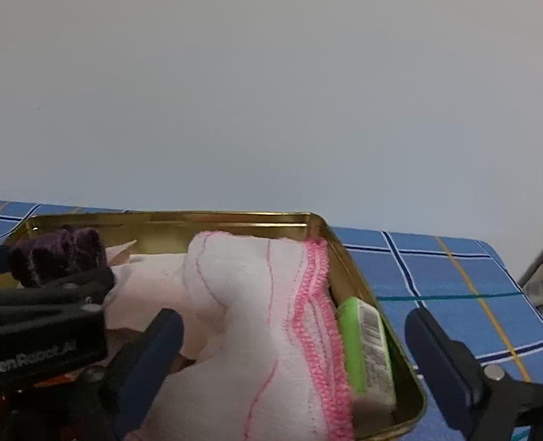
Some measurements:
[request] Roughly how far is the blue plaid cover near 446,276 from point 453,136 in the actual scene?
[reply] 15.9 centimeters
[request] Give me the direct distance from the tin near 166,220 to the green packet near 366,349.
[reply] 18.7 centimeters
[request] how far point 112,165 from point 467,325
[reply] 40.2 centimeters
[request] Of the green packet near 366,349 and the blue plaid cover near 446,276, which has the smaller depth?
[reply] the green packet
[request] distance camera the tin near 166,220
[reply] 24.0 centimeters
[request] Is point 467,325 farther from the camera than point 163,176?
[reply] no
